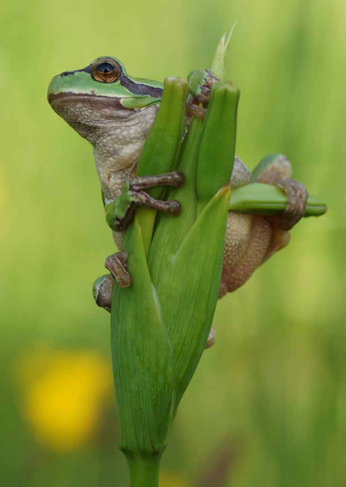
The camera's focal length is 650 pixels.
measured distance the blurred yellow flower at (65,395) to the green leaf at (141,357):
2.9 inches
required jaw opening for the blurred yellow flower at (65,395):
1.0 inches
true length of the green leaf at (141,357):
1.3 inches
